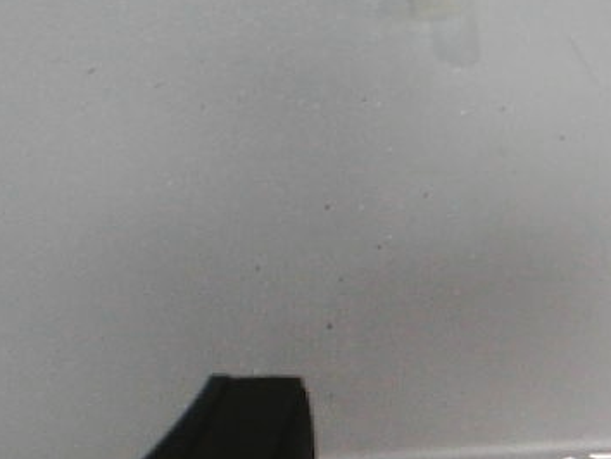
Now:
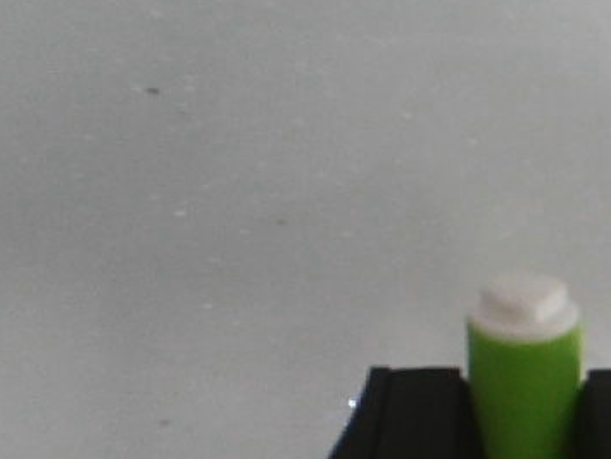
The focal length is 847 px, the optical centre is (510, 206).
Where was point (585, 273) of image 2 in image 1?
out of view
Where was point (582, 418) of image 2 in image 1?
on the gripper
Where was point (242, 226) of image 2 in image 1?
out of view
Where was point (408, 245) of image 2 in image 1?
out of view
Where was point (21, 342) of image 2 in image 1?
out of view
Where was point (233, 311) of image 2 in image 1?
out of view
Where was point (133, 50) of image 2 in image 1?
out of view
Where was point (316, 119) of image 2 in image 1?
out of view
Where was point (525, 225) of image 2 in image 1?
out of view
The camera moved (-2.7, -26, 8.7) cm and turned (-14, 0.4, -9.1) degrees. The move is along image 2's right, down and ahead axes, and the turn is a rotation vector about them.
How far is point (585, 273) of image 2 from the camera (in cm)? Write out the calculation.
Same point in image 1: out of view, so can't triangulate
Depth ≈ 15.9 cm
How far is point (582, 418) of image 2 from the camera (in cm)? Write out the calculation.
Same point in image 1: it moves with the camera, so can't triangulate
Depth ≈ 10.8 cm
